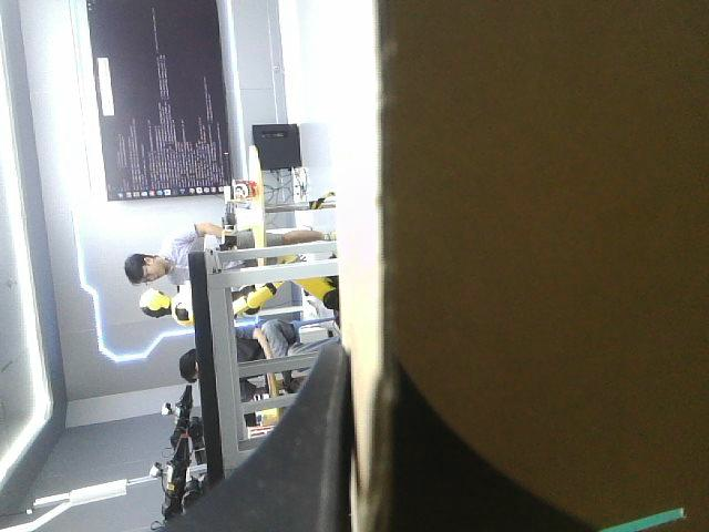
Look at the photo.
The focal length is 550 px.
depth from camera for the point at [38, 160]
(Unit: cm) 528.3
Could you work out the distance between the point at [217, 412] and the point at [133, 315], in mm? 4275
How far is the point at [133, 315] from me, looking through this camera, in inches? 221.7
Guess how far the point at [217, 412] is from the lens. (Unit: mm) 1756
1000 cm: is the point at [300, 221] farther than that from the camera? no
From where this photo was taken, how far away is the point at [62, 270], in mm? 5437
